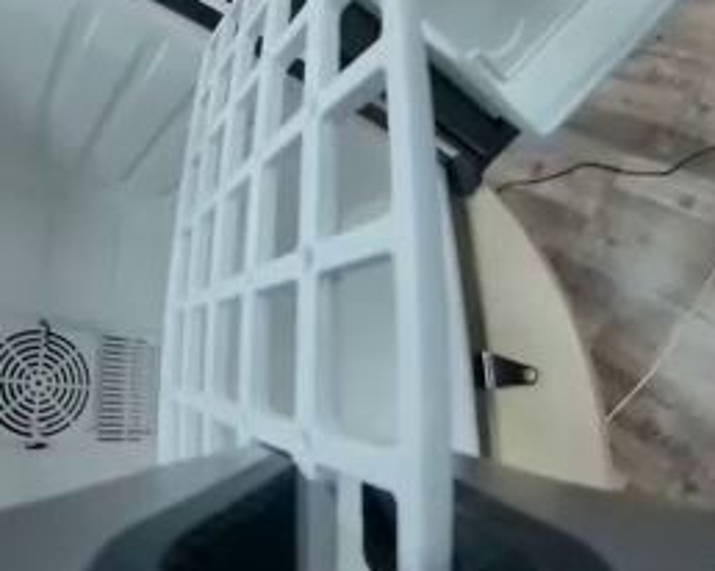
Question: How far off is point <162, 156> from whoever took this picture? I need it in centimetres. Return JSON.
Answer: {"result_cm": 29.6}

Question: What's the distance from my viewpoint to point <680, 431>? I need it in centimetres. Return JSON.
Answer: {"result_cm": 79.9}

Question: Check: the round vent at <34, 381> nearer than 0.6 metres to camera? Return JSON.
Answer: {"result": true}

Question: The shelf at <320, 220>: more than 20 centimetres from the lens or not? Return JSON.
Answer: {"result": false}

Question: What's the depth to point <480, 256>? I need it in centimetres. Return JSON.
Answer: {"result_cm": 37.5}

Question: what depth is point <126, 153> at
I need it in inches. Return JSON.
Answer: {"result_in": 11.4}

